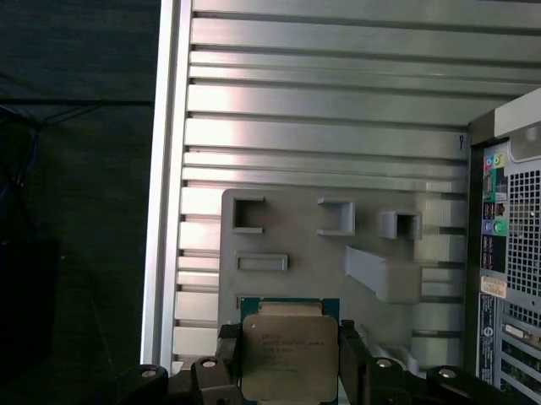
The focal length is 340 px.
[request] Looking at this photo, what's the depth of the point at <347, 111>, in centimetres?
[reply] 38.8 cm.
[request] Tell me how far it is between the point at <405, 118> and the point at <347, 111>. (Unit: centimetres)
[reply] Straight line: 6.7 cm.
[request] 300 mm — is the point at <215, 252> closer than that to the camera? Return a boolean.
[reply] false
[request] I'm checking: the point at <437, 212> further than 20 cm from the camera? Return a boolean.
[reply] true
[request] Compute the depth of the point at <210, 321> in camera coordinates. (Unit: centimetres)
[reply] It's 38.0 cm away.
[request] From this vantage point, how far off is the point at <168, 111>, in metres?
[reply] The point at <168, 111> sits about 0.388 m away.
